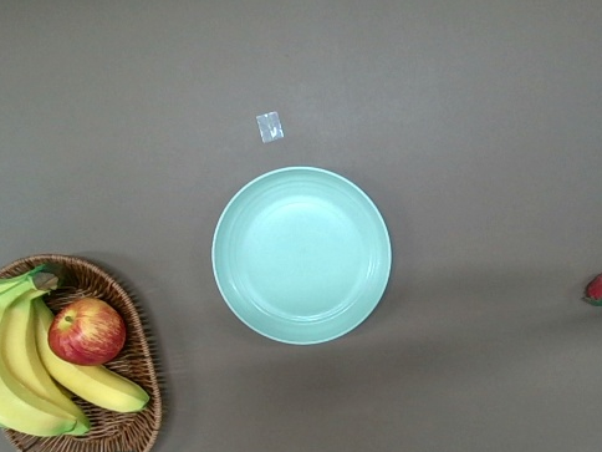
To fit around the pale mint-green plate, the fingers should spread 19.7cm.
In this image, the depth of the pale mint-green plate is roughly 55.0cm.
